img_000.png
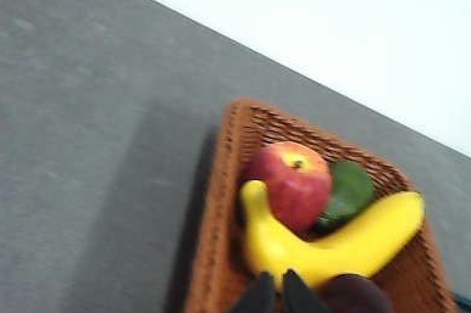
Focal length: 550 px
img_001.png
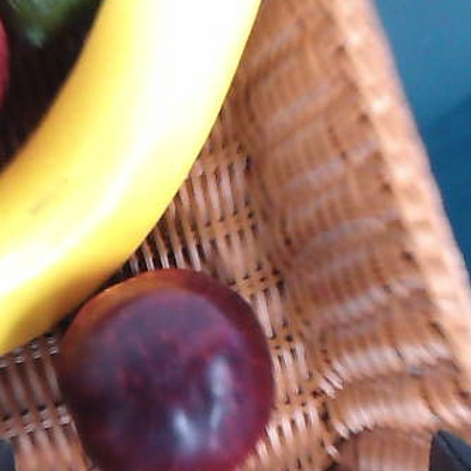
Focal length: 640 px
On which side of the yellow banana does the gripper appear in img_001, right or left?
right
